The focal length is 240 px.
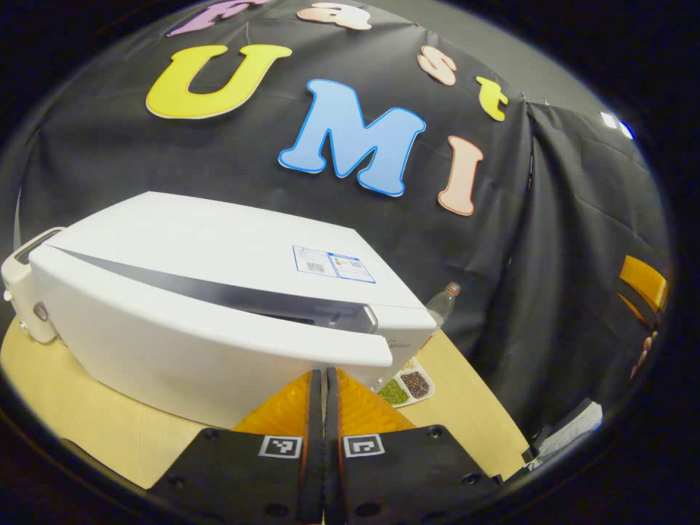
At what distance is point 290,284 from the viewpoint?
0.195 metres

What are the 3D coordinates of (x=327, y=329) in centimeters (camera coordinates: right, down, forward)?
(-1.5, 5.1, 15.2)

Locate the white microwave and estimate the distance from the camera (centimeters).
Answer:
(218, 240), 21.9 centimeters

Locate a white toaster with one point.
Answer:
(22,292)

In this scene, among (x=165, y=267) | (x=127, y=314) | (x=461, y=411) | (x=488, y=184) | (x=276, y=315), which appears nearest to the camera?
(x=127, y=314)

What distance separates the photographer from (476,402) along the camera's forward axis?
444 millimetres

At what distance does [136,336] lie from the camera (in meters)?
0.099

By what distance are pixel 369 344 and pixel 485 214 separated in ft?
2.822

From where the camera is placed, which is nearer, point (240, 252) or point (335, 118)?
point (240, 252)

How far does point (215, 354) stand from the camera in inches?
4.57

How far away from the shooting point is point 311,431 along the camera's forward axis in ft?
0.232

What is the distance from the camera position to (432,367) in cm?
53.5

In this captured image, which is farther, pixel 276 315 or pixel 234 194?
pixel 234 194

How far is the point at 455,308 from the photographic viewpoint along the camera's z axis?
873 mm

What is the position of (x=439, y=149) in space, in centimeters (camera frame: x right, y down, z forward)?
(30.3, -41.3, 64.0)

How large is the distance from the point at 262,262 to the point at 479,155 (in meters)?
0.886

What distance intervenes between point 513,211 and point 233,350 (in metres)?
1.063

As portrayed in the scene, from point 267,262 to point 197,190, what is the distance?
40.5cm

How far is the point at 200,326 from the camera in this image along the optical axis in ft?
0.361

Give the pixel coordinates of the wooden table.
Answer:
(94, 430)
